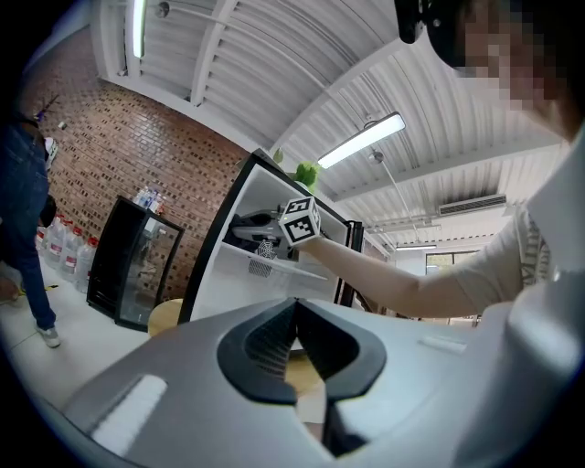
In this image, is the fridge @ column 239, row 274 over 0.6 m away from the camera? Answer yes or no.
Answer: No.
depth from camera for point column 297, row 104
[m] Tell me briefly.
Answer: 1.45 m or so.
I'd like the distance from the camera to point column 406, row 245. [m] Answer in a sentence.
Answer: I'd estimate 3.80 m.
From where the camera stands, is point column 176, row 230 or point column 398, row 207 closer? Answer in a sentence.
Answer: The nearer one is point column 176, row 230.
Point column 359, row 185 or point column 290, row 145: which one is nearer the camera? Answer in a sentence.
Answer: That would be point column 290, row 145.
So how far away from us is point column 260, row 239 in this picture, in m? Tell me briefly.
Answer: 0.31 m or so.
Q: distance between the fridge @ column 239, row 274 and point column 398, row 207, in m? Tell me briefly.
Answer: Approximately 3.53 m.
